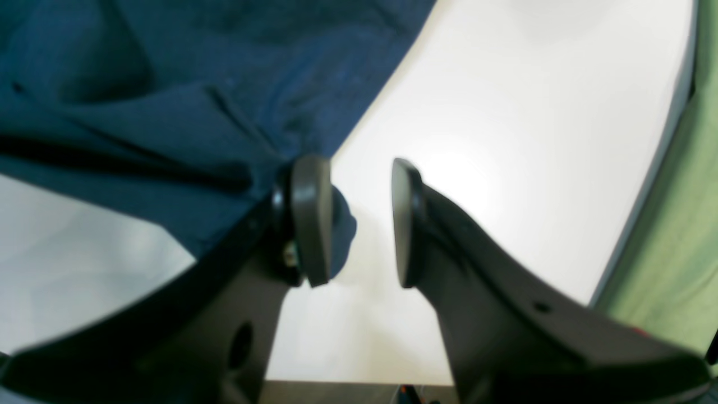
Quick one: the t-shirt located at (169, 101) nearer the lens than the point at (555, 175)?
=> yes
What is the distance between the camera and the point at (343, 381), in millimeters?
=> 187 millimeters
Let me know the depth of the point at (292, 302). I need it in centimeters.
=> 17 centimeters
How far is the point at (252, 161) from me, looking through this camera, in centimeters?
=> 13 centimeters
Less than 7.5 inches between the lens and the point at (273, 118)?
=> yes
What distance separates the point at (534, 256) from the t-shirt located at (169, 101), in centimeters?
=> 22 centimeters
